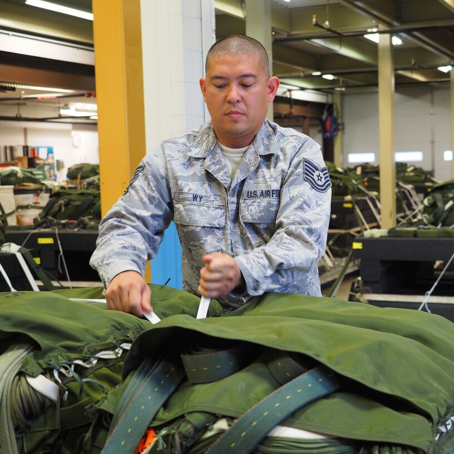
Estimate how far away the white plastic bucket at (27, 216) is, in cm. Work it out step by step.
Endpoints: (16, 211), (41, 211)
Actual size ≈ 36.0 cm
Size in pixels = 41 - 16 = 25 px
Focal length ≈ 700 px
Depth = focal length · actual size / size in pixels = 700 · 36.0 / 25 = 1008.0 cm
